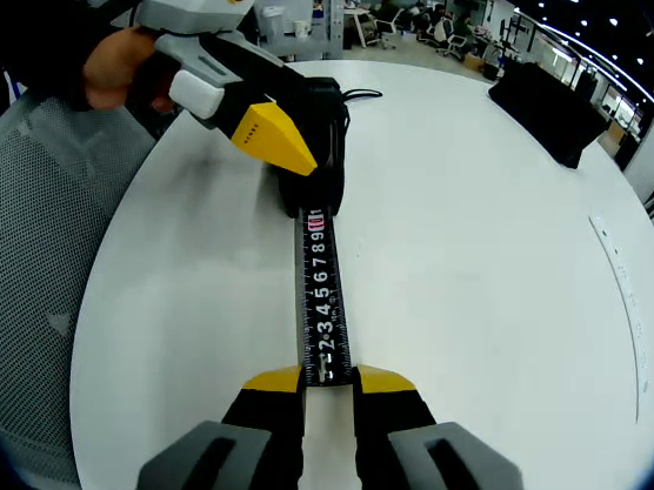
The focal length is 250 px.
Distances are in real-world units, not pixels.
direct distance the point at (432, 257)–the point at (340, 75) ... 36 cm
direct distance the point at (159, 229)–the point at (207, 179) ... 7 cm
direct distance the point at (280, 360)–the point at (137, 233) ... 17 cm
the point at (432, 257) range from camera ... 16 cm
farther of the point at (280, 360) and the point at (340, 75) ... the point at (340, 75)
